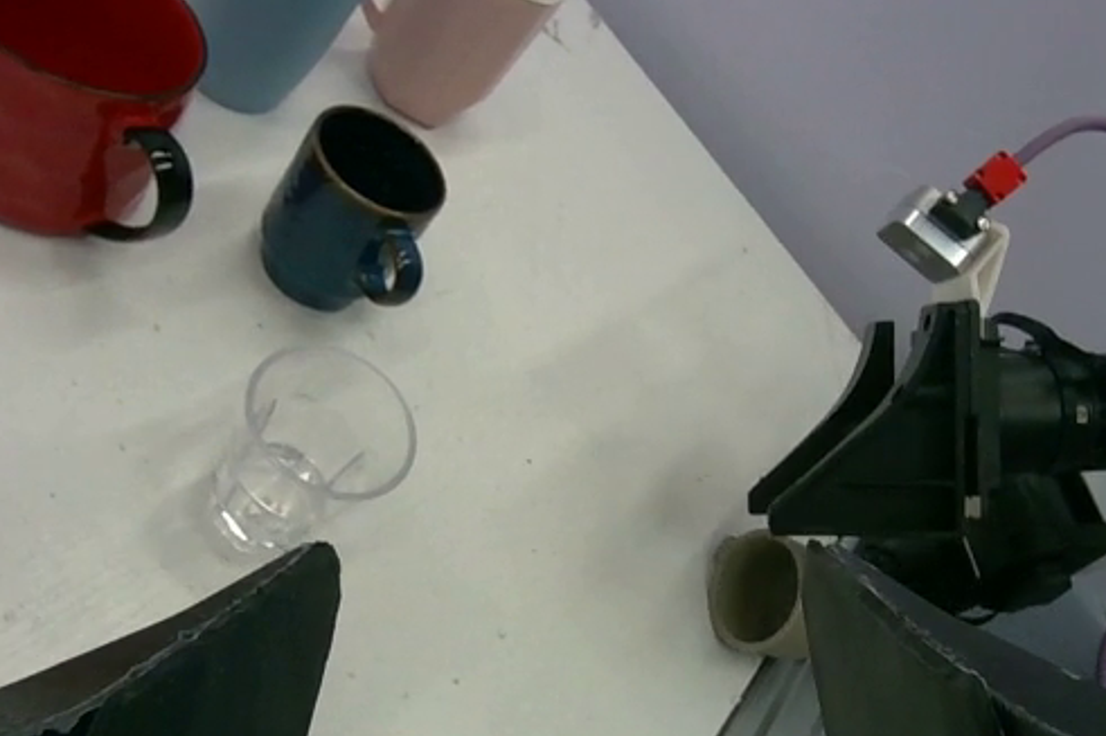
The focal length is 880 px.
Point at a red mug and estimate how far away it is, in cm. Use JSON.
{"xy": [61, 52], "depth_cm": 35.5}
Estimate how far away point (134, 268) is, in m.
0.369
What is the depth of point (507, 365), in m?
0.485
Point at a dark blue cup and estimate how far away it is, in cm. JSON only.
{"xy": [336, 183], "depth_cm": 35.8}
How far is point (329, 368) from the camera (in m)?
0.397
